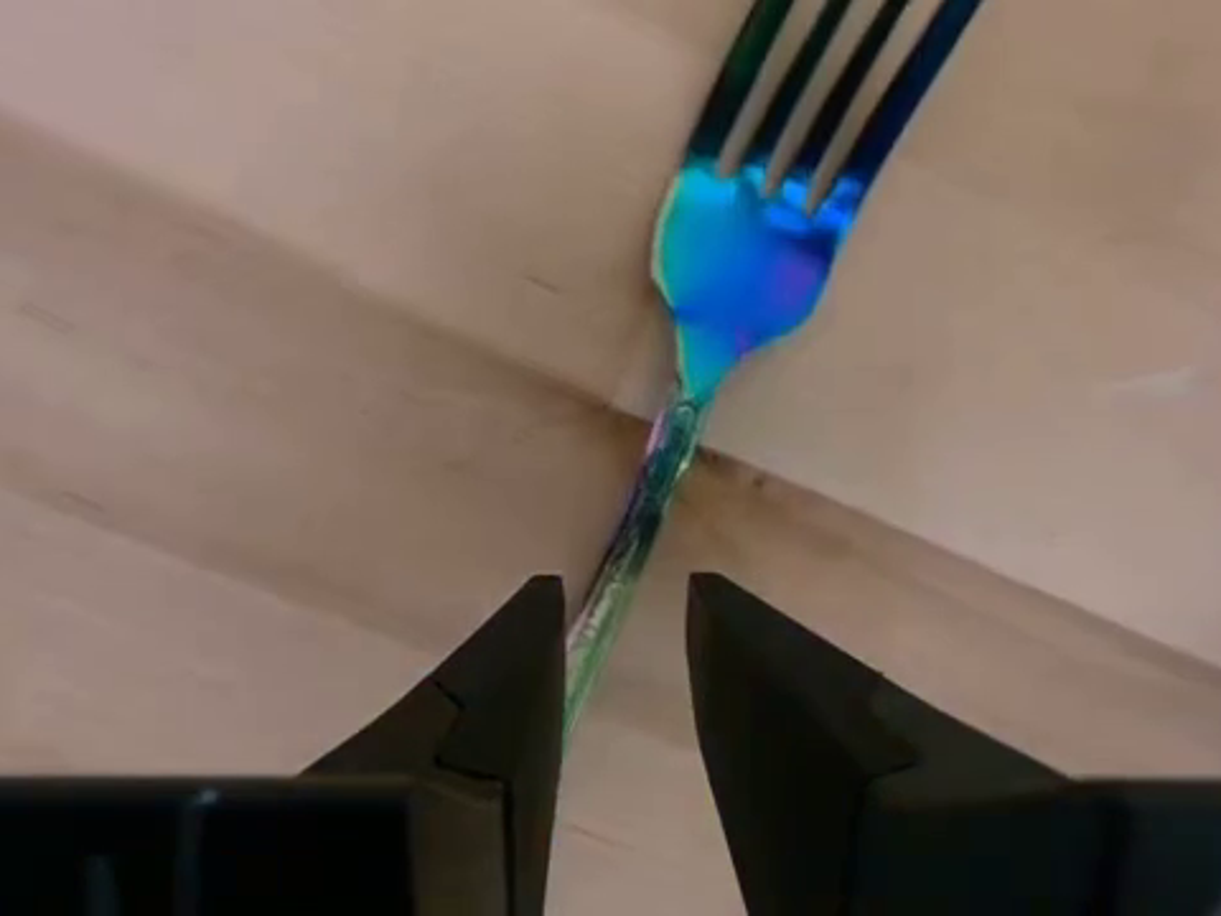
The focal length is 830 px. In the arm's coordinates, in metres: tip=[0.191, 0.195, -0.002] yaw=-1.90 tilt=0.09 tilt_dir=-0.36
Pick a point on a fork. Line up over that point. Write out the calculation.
Fork: pixel (830, 67)
Spot straight below the gripper: (627, 569)
Error right in the picture ≈ 0.024 m
Error up in the picture ≈ 0.067 m
Picture right, in the arm's axes = (cos(yaw), sin(yaw)) = (cos(-1.90), sin(-1.90)) = (-0.323, -0.946)
Picture up, in the arm's axes = (-sin(yaw), cos(yaw)) = (0.946, -0.323)
Move = error right × picture right + error up × picture up = 0.024 × (-0.323, -0.946) + 0.067 × (0.946, -0.323) = (0.056, -0.044) m
Target = tip + move = (0.191, 0.195) + (0.056, -0.044) = (0.247, 0.151) m
Distance to move = √(0.056² + (-0.044)²) = 0.071 m
Lined up before moving (within 0.02 m)? 0.071 ≥ 0.02, so no
